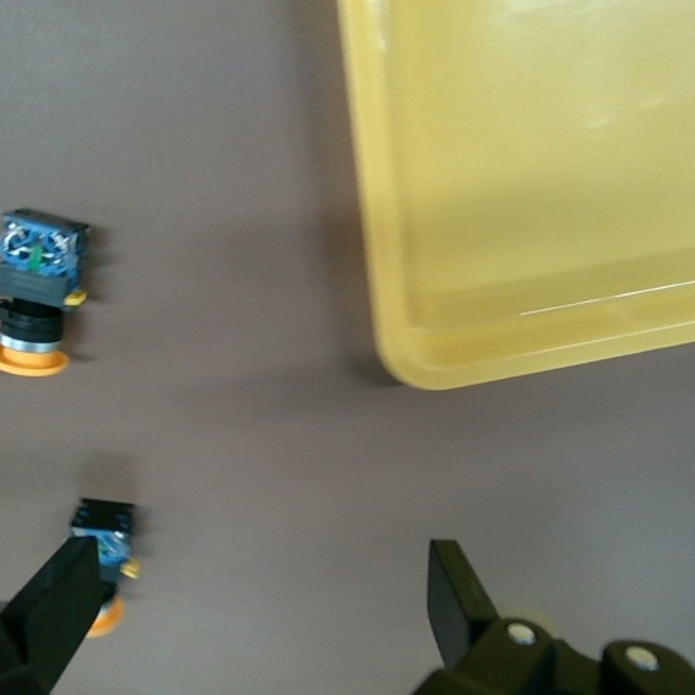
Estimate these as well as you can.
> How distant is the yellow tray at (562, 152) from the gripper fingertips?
Approximately 26.0cm
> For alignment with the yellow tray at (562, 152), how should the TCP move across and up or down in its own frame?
14.9cm to the right, then 14.9cm up
